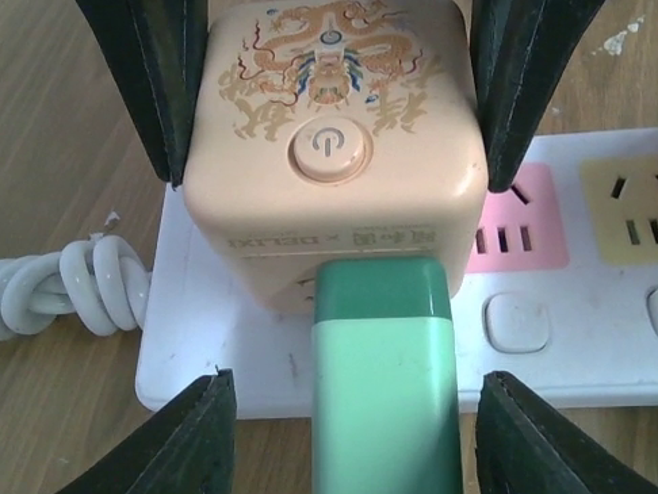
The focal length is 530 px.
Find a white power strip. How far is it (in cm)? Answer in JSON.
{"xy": [578, 333], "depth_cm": 13.5}
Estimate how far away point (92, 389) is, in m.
0.172
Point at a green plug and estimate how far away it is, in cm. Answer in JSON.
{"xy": [386, 417], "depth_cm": 9.0}
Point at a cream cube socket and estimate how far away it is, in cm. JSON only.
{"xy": [339, 149], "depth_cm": 9.3}
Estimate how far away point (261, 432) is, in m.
0.161
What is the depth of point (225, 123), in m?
0.101
